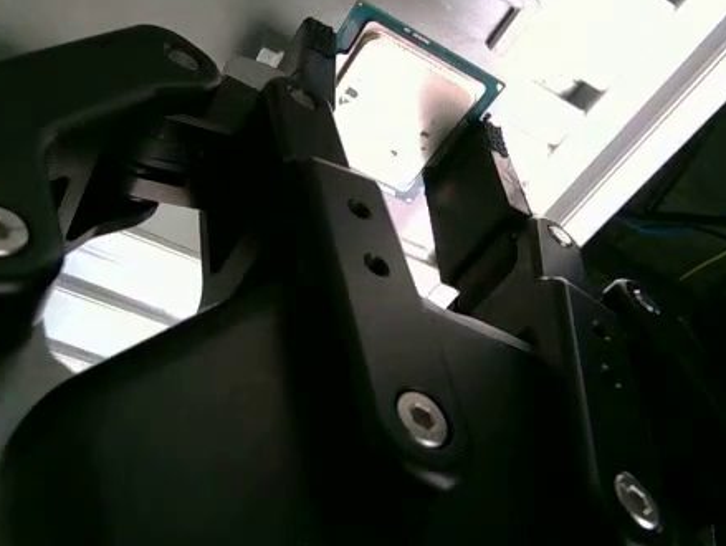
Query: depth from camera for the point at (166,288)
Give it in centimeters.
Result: 25.9 centimeters
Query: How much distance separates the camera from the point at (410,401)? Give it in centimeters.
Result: 7.0 centimeters
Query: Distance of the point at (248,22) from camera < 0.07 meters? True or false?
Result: False
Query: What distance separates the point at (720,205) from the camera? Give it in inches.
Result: 48.7 inches
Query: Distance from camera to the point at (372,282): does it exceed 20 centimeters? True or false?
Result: False
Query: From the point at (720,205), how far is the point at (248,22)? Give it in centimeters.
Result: 127.0 centimeters
